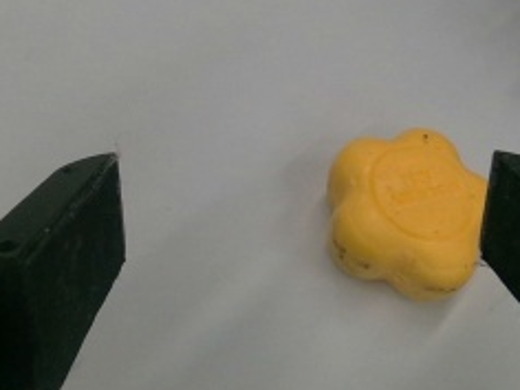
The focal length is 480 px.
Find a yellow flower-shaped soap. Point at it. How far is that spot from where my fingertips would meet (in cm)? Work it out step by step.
Where the fingertips would meet: pixel (294, 184), depth ≈ 11.4 cm
Yellow flower-shaped soap: pixel (406, 197), depth ≈ 16.8 cm
Ahead = object depth − fingertip depth = 16.8 − 11.4 = 5.4 cm
Right of the fingertips ≈ 4.4 cm
Down from the fingertips ≈ 0.8 cm
Total distance = √(ahead² + right² + down²) = √(5.4² + 4.4² + 0.8²) = 7.0 cm
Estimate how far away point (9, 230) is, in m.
0.070
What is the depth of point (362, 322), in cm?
17.8
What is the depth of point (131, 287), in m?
0.180
